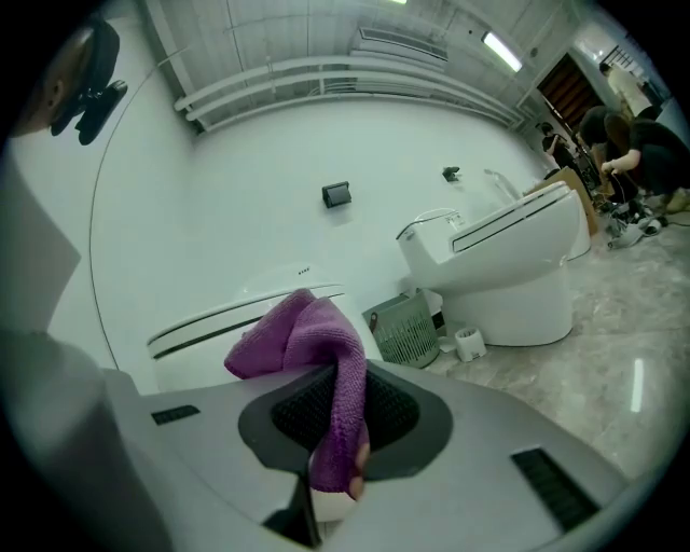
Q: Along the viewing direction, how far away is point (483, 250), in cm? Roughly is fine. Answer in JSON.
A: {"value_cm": 42}
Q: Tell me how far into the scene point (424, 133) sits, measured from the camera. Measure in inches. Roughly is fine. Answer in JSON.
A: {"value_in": 55}
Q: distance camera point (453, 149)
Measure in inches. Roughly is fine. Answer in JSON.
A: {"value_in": 55}
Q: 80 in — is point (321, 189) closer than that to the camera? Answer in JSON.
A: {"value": true}
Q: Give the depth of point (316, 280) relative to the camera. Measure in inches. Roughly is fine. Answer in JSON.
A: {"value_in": 24}
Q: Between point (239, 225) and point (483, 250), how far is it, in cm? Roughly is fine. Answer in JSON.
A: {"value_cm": 132}
